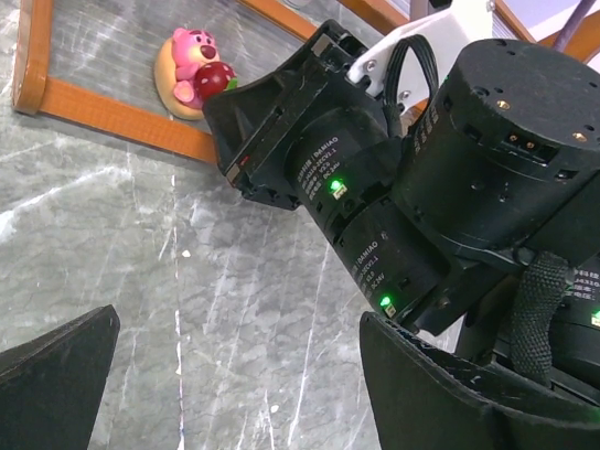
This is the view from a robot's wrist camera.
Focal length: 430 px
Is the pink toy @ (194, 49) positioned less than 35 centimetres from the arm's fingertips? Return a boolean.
True

